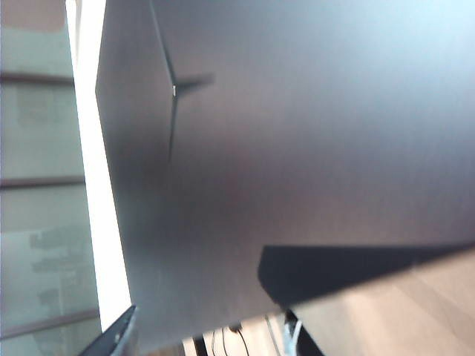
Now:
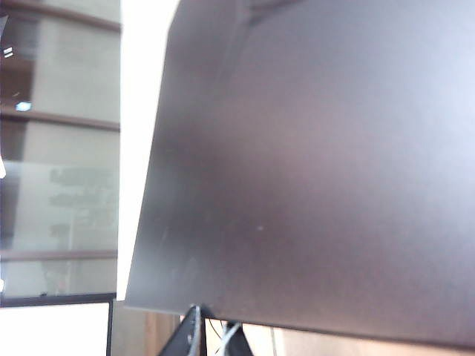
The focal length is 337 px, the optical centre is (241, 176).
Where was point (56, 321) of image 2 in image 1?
out of view
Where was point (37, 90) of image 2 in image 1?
[5, 157]
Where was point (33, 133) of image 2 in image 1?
[6, 203]
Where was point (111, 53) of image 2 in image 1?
[74, 109]
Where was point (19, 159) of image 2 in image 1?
out of view
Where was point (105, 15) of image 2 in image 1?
[61, 75]
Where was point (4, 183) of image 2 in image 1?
out of view
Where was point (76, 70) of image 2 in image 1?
[41, 132]
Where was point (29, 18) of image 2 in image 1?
out of view
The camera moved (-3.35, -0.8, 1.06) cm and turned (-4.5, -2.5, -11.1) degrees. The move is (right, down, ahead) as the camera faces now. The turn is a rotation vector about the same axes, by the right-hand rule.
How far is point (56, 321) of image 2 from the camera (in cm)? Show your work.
Same point in image 1: out of view, so can't triangulate
Depth: about 109.8 cm
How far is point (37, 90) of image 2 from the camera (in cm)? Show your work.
Same point in image 1: (5, 157)
Lens distortion: small
Corrected for the turn = (5, 157) rotated by (4.5, 2.5, 11.1) degrees = (34, 88)
Parallax in x = 34 - 37 = -3 px, too small to triangulate
Depth: about 219.2 cm
